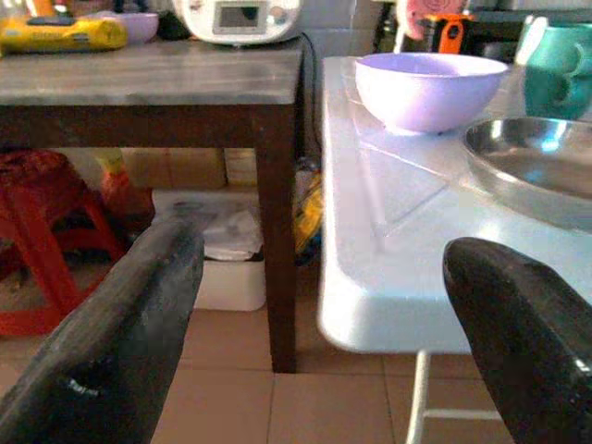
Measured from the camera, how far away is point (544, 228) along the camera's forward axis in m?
0.225

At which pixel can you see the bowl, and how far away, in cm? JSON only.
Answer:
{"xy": [431, 88], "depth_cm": 31.4}

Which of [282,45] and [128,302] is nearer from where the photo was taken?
[128,302]

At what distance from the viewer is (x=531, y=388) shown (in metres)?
0.066

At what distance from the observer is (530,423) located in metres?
0.066

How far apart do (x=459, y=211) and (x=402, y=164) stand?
0.263 ft

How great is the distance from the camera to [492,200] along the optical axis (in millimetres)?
254

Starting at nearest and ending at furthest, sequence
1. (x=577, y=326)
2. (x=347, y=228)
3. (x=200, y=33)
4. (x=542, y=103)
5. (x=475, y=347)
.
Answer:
(x=577, y=326) → (x=475, y=347) → (x=347, y=228) → (x=542, y=103) → (x=200, y=33)

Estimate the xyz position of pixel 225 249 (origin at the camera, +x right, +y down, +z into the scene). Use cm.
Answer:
(-19.0, 6.9, 96.4)

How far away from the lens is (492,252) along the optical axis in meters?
0.086

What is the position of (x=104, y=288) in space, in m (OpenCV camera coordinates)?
(-0.035, 0.012, 0.068)

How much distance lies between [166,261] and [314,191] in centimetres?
88.1

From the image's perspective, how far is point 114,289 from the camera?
0.067 meters

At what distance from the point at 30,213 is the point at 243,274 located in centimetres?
51.3

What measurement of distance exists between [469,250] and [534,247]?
0.149 meters

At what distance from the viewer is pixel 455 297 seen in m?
0.096

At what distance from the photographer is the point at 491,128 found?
30.6 cm
